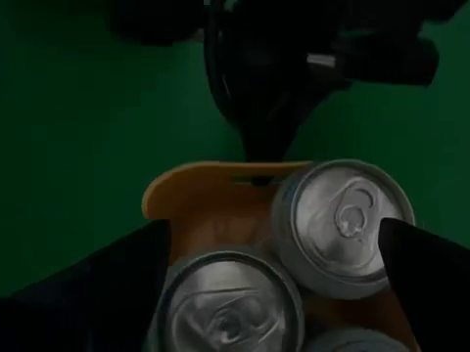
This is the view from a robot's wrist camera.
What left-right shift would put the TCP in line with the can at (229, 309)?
Left 1.3 centimetres.
